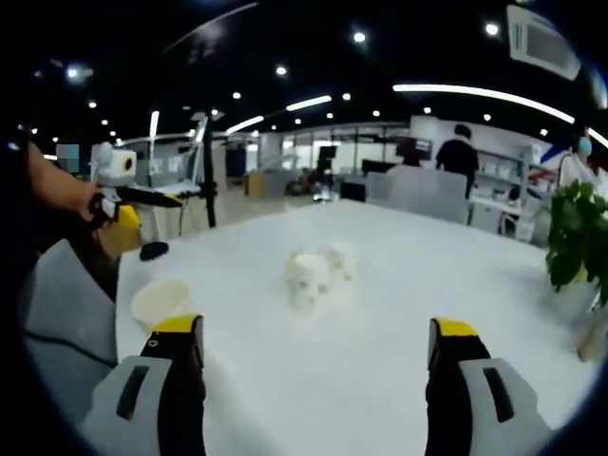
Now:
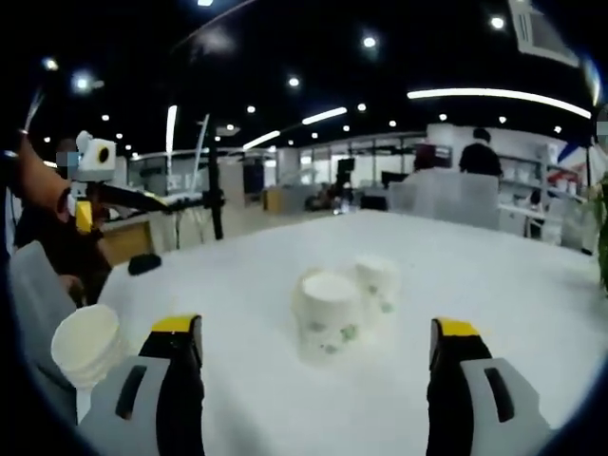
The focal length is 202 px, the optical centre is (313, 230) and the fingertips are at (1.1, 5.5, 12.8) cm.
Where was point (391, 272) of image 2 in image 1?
[369, 263]
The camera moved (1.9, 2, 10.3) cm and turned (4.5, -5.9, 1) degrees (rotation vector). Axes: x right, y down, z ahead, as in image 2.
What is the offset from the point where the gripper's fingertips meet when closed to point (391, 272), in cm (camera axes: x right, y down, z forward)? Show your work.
Same point in image 1: (369, 263)
Lens distortion: too large to triangulate
Estimated depth ≈ 20.3 cm
Right of the camera ≈ 8.4 cm
Down from the camera ≈ 4.4 cm
Offset = (right, down, depth) − fingertips = (8.4, 4.4, 20.3) − (1.1, 5.5, 12.8) = (7.3, -1.1, 7.5) cm
Would the fingertips close on that exact spot? no
